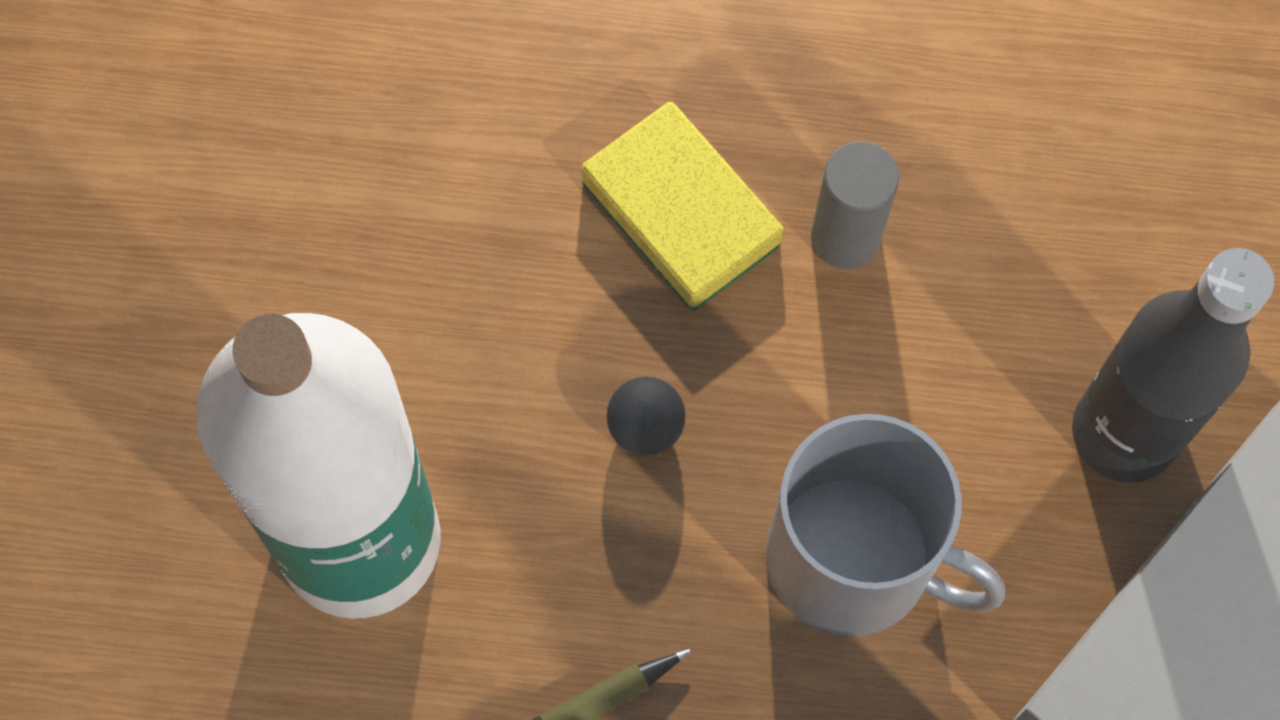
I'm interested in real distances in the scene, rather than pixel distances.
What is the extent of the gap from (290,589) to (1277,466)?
52.4 cm

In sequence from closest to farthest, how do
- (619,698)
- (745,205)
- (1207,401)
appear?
(1207,401)
(619,698)
(745,205)

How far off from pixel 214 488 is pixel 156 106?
23.3cm

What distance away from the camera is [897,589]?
1047 millimetres

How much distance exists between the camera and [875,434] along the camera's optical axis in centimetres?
108.8

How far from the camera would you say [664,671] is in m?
1.128

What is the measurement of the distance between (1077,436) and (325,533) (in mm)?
431

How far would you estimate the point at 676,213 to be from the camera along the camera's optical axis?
1.196 meters

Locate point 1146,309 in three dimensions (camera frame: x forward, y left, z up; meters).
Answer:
(1.052, -0.247, 0.025)

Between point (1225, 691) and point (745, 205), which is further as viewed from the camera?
point (745, 205)

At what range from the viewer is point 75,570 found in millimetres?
1154

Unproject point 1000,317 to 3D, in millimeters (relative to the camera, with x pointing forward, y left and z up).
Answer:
(1205, -202, 24)

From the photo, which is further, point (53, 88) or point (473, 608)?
point (53, 88)

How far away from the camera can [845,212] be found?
3.740ft

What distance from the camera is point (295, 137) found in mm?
1237

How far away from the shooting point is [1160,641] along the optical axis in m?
1.091

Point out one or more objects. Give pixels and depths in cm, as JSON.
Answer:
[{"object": "cylinder", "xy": [854, 204], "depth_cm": 113.2}, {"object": "bottle", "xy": [1172, 370], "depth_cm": 103.0}]

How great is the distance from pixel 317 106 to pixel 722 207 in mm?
245
